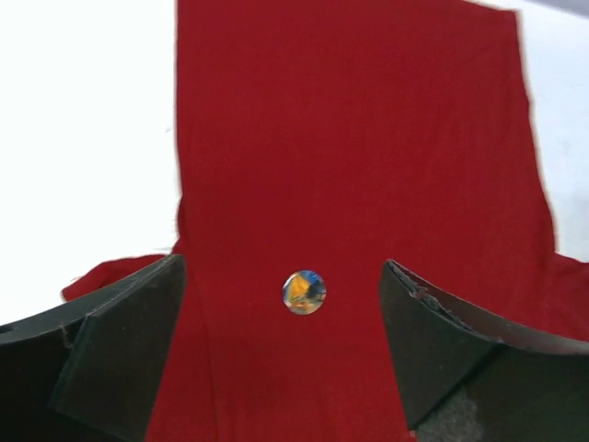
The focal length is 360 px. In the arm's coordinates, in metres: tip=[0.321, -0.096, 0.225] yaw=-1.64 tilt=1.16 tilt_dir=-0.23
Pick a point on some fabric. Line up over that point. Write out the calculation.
Fabric: at (354, 133)
Spot straight below the gripper: (213, 292)
Offset right in the picture ≈ 0.149 m
Offset up in the picture ≈ 0.186 m
Picture right, in the arm's axes = (cos(yaw), sin(yaw)) = (cos(-1.64), sin(-1.64)) = (-0.069, -0.998)
Picture up, in the arm's axes = (-sin(yaw), cos(yaw)) = (0.998, -0.069)
Move = offset right × picture right + offset up × picture up = 0.149 × (-0.069, -0.998) + 0.186 × (0.998, -0.069) = (0.175, -0.162) m
New position = tip + move = (0.321, -0.096) + (0.175, -0.162) = (0.496, -0.258) m
Length of the move = √(0.175² + (-0.162)²) = 0.238 m
Already lined up (within 0.02 m)? 0.238 ≥ 0.02, so no
